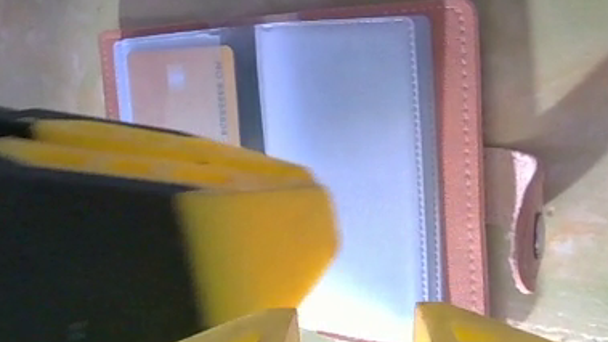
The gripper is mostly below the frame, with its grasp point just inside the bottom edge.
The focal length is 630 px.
Is the tan credit card at [183, 95] positioned less than 3.9in from the arm's fingertips? (yes/no) -> no
